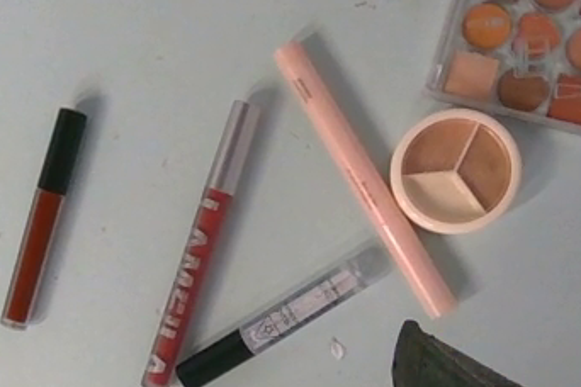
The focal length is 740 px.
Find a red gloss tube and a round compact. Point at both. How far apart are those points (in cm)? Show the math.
Red gloss tube: pixel (228, 167), depth ≈ 31.6 cm
Round compact: pixel (457, 155), depth ≈ 28.9 cm
Offset in the image plane ≈ 8.9 cm
Depth offset = 31.6 − 28.9 = 2.7 cm
Distance = √(offset in the image plane² + depth offset²) = √(8.9² + 2.7²) = 9.3 cm
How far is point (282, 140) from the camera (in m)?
0.319
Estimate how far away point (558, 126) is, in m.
0.288
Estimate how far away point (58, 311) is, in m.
0.347
